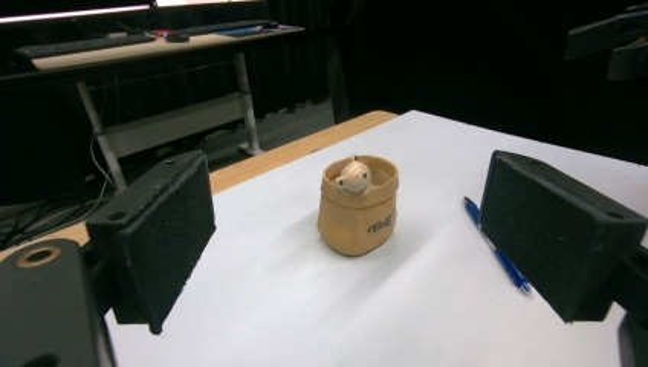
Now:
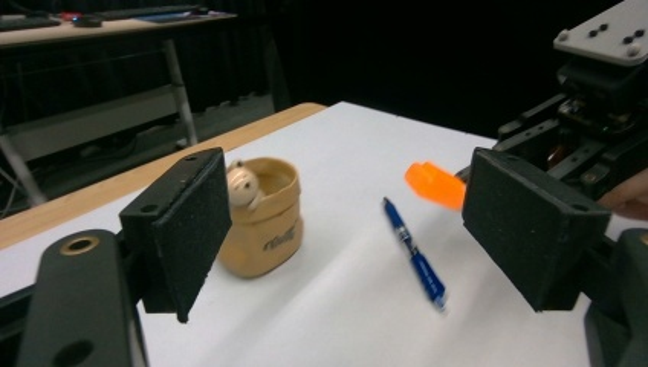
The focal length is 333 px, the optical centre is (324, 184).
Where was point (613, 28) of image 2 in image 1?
out of view
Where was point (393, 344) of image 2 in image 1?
[485, 317]
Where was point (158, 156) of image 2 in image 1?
[226, 158]
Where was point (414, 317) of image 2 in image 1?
[502, 298]
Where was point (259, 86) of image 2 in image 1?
[316, 95]
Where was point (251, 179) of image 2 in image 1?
[367, 171]
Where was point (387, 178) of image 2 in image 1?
[466, 180]
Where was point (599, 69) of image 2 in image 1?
out of view
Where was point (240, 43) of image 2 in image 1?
[300, 54]
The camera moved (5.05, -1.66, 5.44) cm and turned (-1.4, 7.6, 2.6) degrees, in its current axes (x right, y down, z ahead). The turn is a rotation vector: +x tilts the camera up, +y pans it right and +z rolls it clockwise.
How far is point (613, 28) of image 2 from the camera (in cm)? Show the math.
Match in image 1: out of view, so can't triangulate
Depth by eye: about 19.9 cm
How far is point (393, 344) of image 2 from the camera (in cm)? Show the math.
Match in image 1: (485, 317)
Lens distortion: small
Corrected for the turn = (485, 317) rotated by (1.4, -7.6, -2.6) degrees = (438, 295)
Disparity in y = 295 - 344 = -49 px
Pixels from centre = 295 - 184 = 111 px
Depth = (focal length * move down - pixels from centre * move ahead) / disparity = (333 * (-1.66) - 111 * 5.44) / (-49) = (-552.78 - 603.84) / (-49) = -1156.62 / (-49) = 23.6 cm
